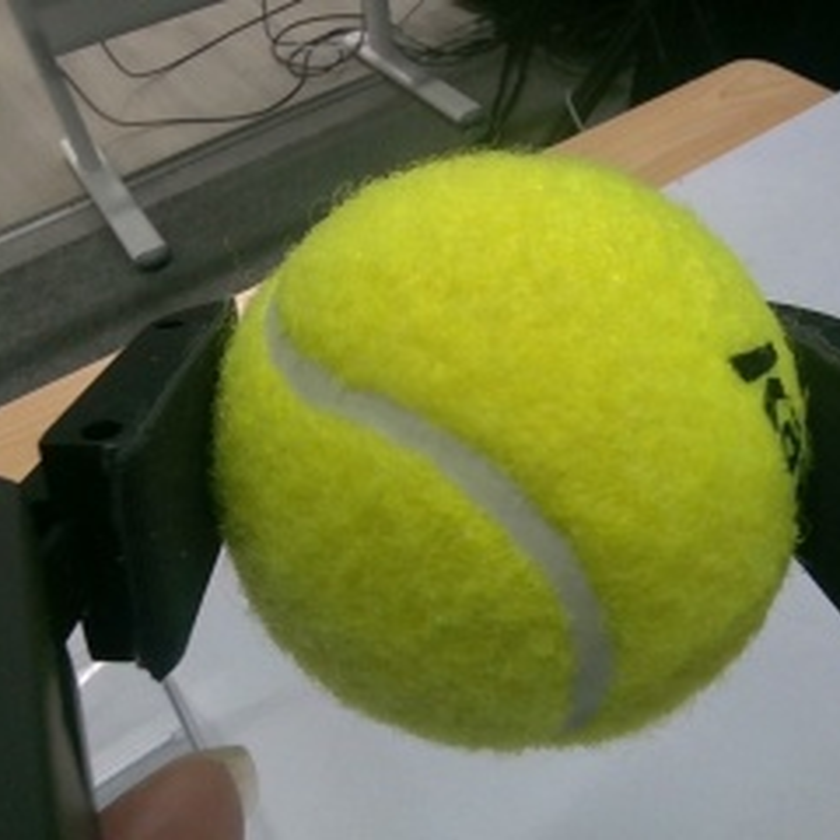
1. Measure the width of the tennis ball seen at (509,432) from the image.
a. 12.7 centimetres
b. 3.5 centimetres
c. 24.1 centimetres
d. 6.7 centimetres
d.
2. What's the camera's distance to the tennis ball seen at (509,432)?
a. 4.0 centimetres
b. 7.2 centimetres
b.
